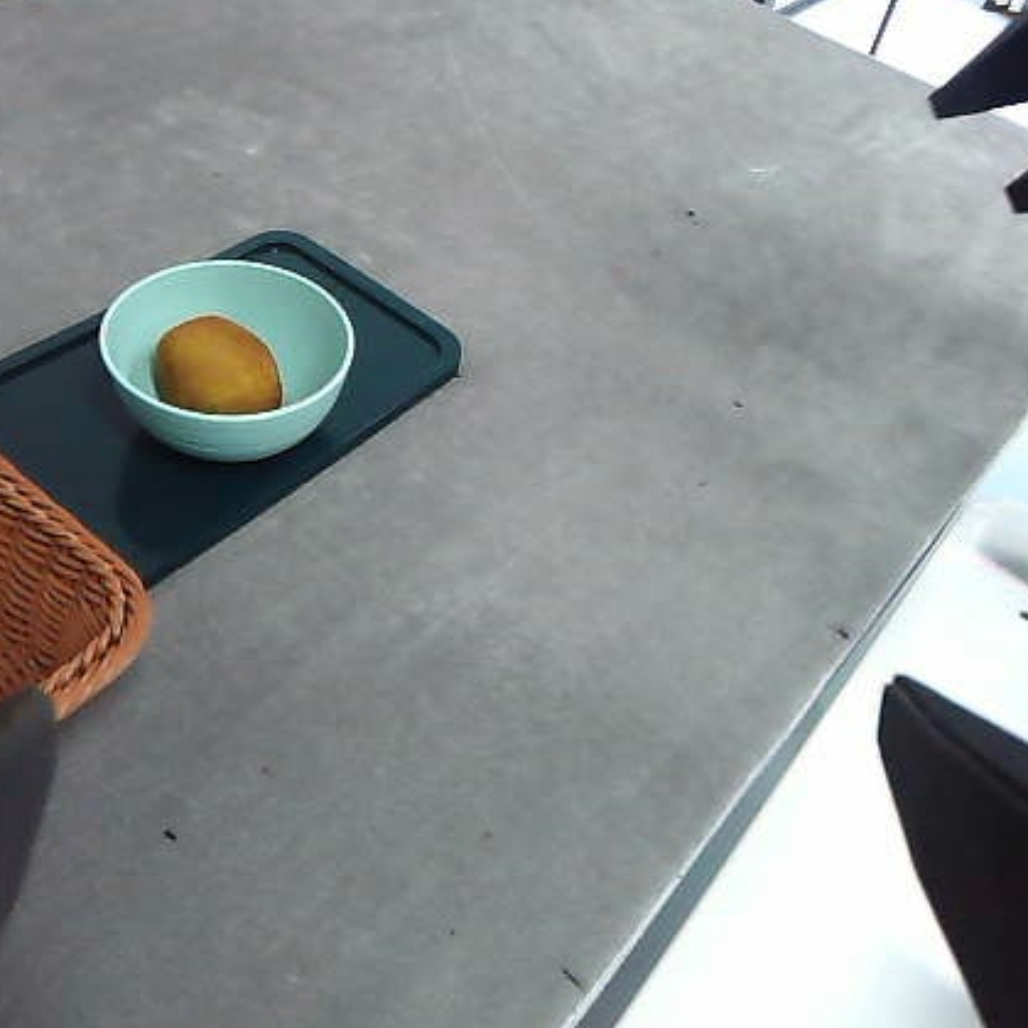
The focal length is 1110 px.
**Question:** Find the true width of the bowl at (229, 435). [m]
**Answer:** 0.118

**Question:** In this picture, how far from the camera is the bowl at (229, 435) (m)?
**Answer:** 0.519

